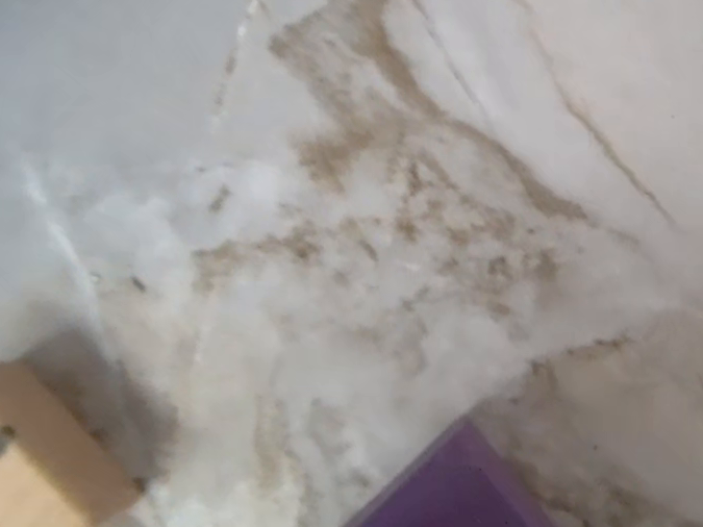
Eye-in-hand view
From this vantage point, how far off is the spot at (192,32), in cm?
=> about 13 cm
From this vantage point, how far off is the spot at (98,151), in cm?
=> about 13 cm
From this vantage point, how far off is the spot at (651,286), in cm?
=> about 11 cm
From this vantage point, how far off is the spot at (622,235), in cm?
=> about 12 cm
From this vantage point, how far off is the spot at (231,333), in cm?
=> about 13 cm
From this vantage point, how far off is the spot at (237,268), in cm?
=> about 13 cm
